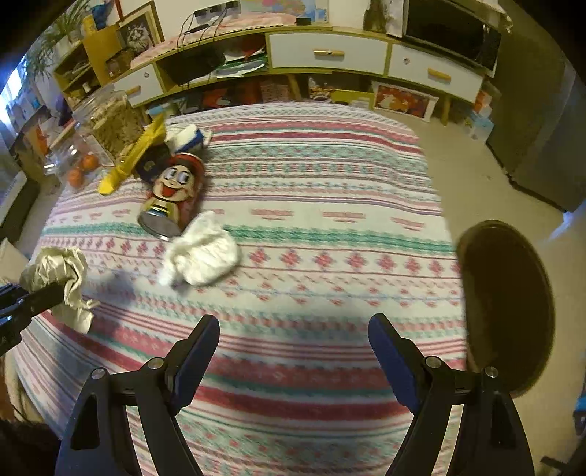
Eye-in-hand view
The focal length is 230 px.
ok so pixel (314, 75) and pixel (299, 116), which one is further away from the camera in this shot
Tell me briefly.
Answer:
Pixel (314, 75) is more distant.
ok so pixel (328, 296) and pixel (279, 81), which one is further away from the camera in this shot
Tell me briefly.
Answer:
Pixel (279, 81) is more distant.
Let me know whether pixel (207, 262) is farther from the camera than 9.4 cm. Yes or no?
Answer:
Yes
